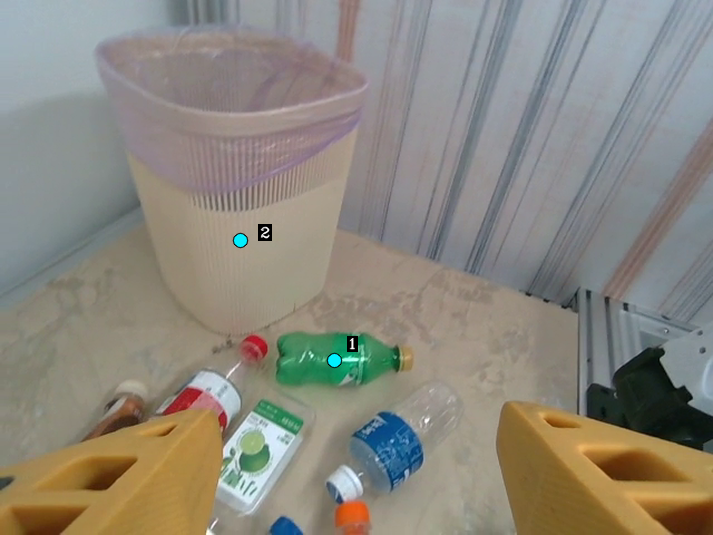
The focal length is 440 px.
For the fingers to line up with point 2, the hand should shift 0.121 metres to the left.
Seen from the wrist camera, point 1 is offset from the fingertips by 0.023 metres to the left.
